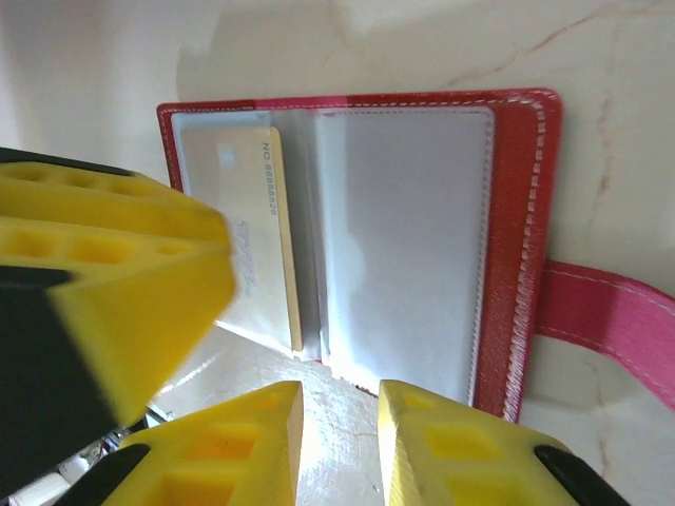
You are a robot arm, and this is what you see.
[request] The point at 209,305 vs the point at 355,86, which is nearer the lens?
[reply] the point at 209,305
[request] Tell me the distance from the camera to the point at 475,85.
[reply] ~10.2cm
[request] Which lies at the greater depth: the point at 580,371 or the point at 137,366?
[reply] the point at 580,371
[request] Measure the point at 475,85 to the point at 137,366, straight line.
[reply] ~10.0cm
